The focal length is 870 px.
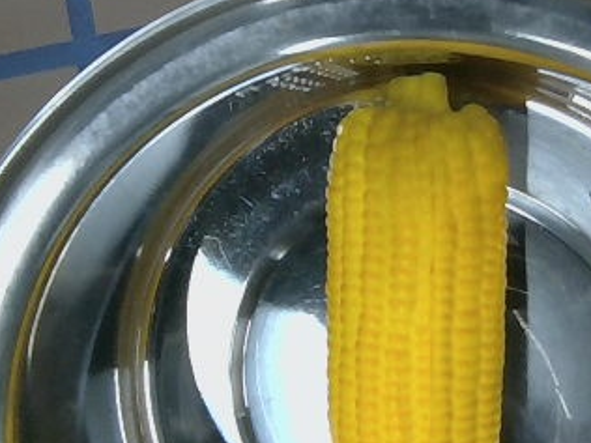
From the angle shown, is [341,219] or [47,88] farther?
[47,88]

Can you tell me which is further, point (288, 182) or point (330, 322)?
point (288, 182)

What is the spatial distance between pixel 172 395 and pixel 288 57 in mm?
133

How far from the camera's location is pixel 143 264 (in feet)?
0.871

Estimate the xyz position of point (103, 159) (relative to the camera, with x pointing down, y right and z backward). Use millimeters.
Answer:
(-15, -46, -213)

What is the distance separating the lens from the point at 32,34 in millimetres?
342

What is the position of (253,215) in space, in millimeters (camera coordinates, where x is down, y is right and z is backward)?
(-2, -13, -280)

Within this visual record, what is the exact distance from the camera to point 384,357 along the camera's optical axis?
0.230 meters

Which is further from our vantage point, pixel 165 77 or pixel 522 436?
pixel 522 436

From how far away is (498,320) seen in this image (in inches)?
9.14

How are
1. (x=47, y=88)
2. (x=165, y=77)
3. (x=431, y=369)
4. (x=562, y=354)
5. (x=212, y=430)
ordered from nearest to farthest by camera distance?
1. (x=165, y=77)
2. (x=431, y=369)
3. (x=562, y=354)
4. (x=212, y=430)
5. (x=47, y=88)

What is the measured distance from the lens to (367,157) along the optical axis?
0.225 meters

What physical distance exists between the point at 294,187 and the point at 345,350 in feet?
0.211

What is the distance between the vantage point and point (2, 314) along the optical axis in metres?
0.219

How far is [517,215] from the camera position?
0.268 metres

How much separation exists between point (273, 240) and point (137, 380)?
0.060m

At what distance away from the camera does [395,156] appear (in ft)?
0.731

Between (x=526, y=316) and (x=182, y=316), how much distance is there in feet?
0.359

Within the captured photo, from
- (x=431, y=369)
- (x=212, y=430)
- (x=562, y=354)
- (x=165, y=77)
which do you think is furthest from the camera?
(x=212, y=430)

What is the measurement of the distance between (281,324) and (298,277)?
1.7 centimetres

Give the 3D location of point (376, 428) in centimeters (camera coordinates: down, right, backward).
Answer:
(5.5, 2.2, -23.4)

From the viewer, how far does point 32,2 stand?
1.118 ft

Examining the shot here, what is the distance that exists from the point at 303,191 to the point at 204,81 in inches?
3.24
